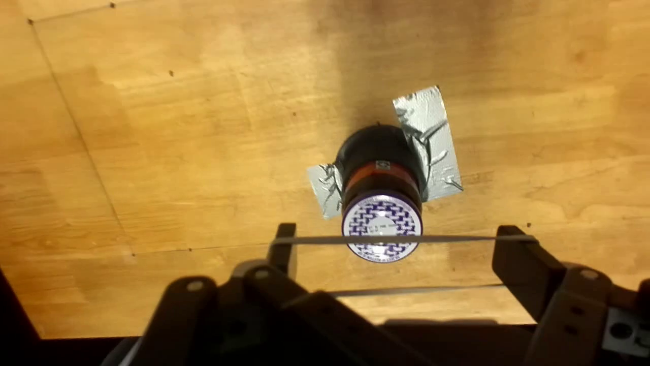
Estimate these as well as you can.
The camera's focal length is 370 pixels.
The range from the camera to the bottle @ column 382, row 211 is 0.298 m.
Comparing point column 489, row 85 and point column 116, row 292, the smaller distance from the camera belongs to point column 489, row 85.
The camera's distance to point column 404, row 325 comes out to 0.093 m.
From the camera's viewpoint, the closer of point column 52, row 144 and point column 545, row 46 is point column 545, row 46.
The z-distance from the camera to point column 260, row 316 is 0.112 m.
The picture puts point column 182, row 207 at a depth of 0.485 m.
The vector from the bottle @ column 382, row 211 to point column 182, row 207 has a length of 0.297 m.
